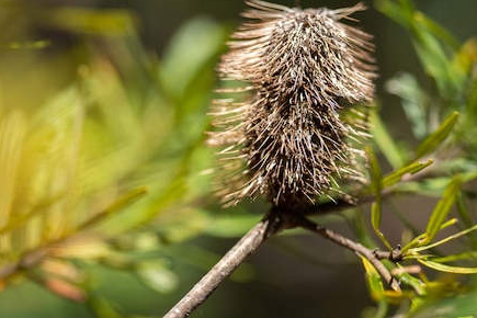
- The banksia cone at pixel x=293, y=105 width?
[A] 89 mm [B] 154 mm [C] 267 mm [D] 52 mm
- D
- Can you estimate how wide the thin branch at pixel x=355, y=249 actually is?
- 4 mm
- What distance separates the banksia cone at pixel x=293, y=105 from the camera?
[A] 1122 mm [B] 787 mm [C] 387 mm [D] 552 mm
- C
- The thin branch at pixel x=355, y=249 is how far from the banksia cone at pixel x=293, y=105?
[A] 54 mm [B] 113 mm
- A
